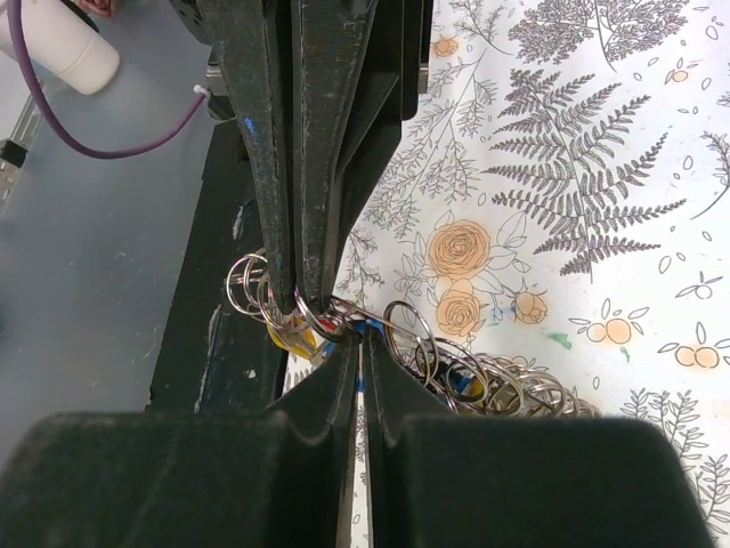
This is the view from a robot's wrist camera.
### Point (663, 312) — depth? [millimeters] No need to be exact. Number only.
215

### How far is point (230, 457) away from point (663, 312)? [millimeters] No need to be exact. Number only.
240

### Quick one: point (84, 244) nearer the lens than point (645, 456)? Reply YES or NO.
NO

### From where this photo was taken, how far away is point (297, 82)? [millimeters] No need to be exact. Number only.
108

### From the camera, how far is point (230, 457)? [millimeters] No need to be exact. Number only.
32

